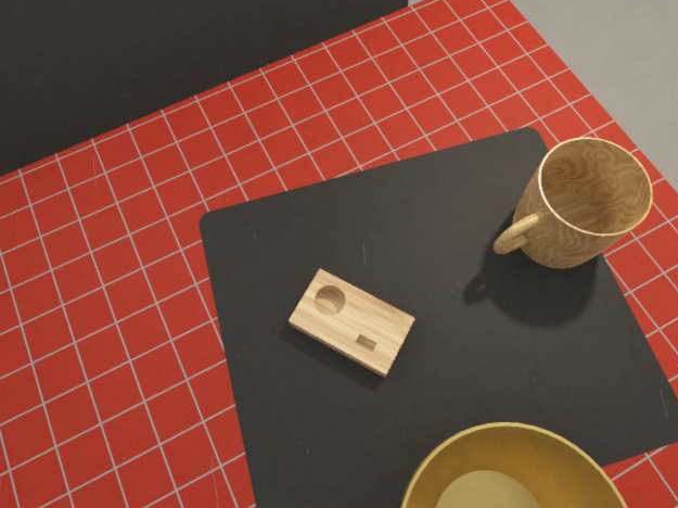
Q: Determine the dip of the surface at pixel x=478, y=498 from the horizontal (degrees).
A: 0
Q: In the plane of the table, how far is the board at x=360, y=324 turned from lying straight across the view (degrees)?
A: 29
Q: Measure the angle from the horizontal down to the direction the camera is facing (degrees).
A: 69
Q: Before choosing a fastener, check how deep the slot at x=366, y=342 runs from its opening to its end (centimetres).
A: 0.8
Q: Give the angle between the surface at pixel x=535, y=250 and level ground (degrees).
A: 85
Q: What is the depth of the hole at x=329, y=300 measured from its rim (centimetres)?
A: 1.6
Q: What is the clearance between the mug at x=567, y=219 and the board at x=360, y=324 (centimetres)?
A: 9.7
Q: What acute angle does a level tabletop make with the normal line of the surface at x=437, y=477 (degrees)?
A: 40
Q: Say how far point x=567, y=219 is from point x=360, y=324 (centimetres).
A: 24.1
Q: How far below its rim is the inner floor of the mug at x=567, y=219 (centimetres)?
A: 8.8
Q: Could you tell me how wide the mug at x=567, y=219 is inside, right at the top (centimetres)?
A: 9.2
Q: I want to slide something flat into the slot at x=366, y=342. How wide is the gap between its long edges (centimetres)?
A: 1.0
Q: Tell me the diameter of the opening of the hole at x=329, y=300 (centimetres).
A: 3.0
